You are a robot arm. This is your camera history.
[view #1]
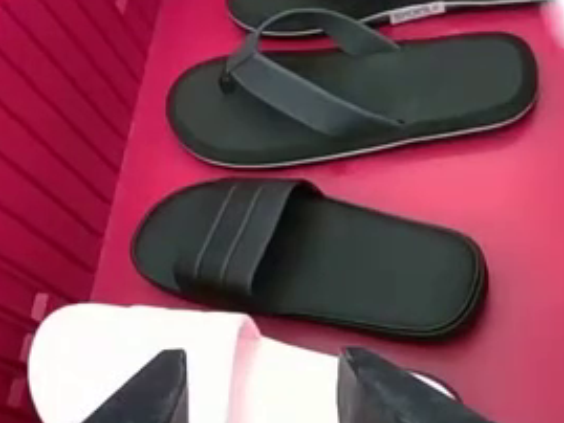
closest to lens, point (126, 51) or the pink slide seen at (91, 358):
the pink slide seen at (91, 358)
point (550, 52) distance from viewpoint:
52.9 cm
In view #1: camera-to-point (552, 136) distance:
50.1 cm
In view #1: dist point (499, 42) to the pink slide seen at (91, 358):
37.3 cm
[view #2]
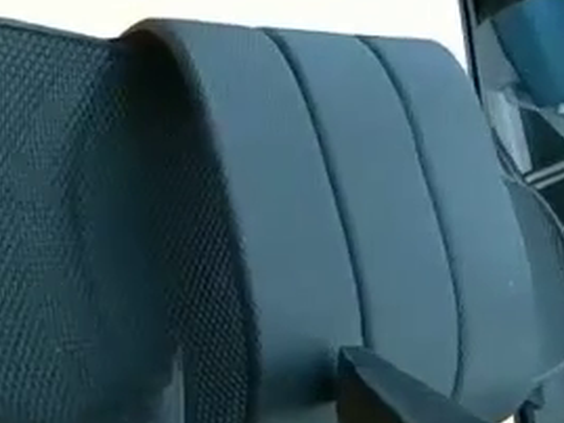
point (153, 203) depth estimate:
12.2 cm
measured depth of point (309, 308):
11.2 cm
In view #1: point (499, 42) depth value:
53.1 cm
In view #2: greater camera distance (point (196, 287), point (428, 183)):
point (428, 183)
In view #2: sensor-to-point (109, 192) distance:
12.3 cm
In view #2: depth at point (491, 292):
13.9 cm
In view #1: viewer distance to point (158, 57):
65.1 cm
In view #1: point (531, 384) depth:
43.0 cm
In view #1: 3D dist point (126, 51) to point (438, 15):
27.2 cm
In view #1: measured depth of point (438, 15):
58.2 cm
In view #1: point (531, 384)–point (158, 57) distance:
43.2 cm
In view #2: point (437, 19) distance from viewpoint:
35.6 cm
